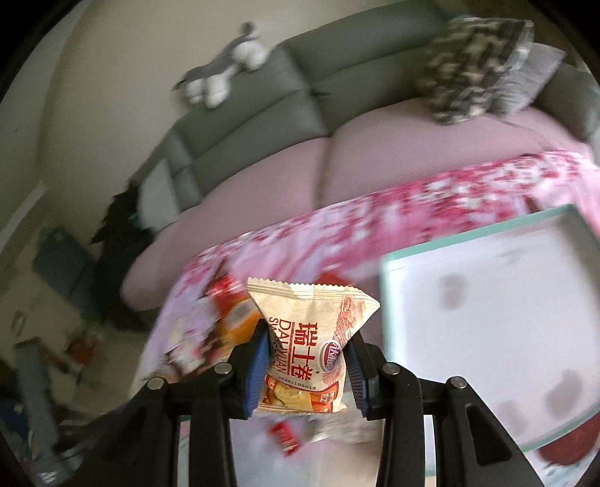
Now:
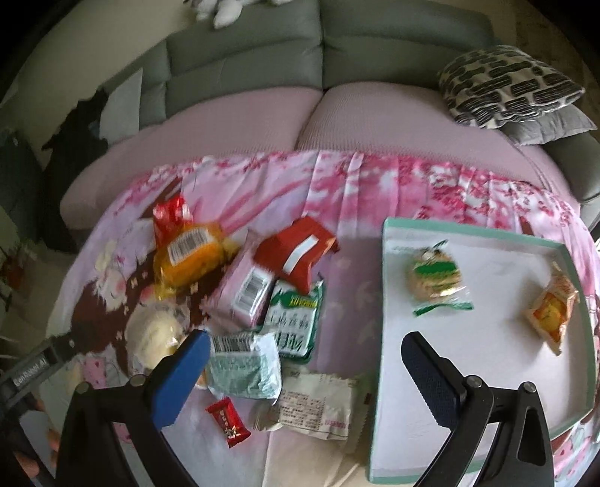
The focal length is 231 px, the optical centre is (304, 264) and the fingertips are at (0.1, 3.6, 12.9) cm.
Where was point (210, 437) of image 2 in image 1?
[271, 453]
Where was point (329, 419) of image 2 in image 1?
[361, 425]
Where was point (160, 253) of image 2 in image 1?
[223, 322]
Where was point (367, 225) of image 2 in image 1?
[380, 263]
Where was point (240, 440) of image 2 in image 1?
[293, 451]
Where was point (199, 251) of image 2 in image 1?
[252, 315]
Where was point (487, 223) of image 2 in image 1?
[491, 219]
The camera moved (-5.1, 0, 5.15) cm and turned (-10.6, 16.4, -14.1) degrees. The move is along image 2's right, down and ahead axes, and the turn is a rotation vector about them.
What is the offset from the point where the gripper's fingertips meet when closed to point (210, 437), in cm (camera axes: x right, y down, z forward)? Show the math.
Match in image 1: (271, 453)
Lens distortion: too large to triangulate
Depth by eye ≈ 14.7 cm
Right of the camera ≈ -8.2 cm
Down from the camera ≈ 15.1 cm
From the fingertips = (right, down, depth) - fingertips = (-8.2, 15.1, 14.7) - (0.1, 3.6, 12.9) = (-8.3, 11.5, 1.8) cm
Between the fingers? no
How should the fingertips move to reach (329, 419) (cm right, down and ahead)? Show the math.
Match in image 1: (361, 425)
Lens distortion: noticeable, but triangulation still works here
Without the rotation = (361, 425) rotated by (10.6, -16.4, 14.1) degrees = (260, 368)
Parallax in x = 260 - 329 = -69 px
Pixels from centre = 260 - 304 = -44 px
Depth = (focal length × move right - pixels from centre × move ahead) / parallax = (231 × (-5.1) - (-44) × 5.15) / (-69) = (-1178.1 - (-226.6)) / (-69) = -951.5 / (-69) = 13.8 cm
Right of the camera ≈ 1.8 cm
Down from the camera ≈ 11.1 cm
From the fingertips = (right, down, depth) - fingertips = (1.8, 11.1, 13.8) - (0.1, 3.6, 12.9) = (1.7, 7.5, 0.9) cm
Between the fingers? no
